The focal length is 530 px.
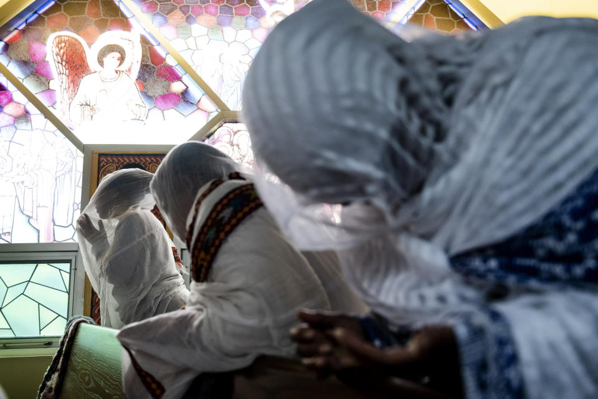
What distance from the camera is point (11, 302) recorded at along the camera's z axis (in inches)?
166

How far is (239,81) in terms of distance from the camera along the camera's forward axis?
15.2ft

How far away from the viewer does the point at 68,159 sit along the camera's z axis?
452 cm

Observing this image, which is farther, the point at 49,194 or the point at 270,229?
the point at 49,194

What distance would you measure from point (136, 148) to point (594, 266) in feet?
13.6

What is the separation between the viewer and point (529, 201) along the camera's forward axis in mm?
810

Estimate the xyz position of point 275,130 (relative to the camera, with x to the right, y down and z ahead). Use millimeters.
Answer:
(-40, -115, 896)

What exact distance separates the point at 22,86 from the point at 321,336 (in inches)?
171

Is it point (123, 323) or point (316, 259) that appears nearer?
point (316, 259)

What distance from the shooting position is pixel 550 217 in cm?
82

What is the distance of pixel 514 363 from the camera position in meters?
0.72

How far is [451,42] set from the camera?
0.94 m

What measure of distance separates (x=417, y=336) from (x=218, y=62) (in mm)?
4157

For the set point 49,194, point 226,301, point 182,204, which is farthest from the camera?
point 49,194

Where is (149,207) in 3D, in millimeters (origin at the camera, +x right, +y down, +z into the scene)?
(-823, 46, 2947)

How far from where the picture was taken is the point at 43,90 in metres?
4.46

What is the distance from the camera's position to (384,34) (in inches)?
35.9

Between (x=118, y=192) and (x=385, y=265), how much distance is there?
209 centimetres

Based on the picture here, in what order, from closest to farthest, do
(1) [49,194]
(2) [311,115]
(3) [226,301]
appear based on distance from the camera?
(2) [311,115] < (3) [226,301] < (1) [49,194]

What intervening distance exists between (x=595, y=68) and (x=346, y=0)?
44cm

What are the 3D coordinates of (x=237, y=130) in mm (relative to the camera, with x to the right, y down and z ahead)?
(-527, -591, 4590)

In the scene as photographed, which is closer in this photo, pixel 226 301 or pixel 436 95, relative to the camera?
pixel 436 95

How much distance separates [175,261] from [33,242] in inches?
71.1
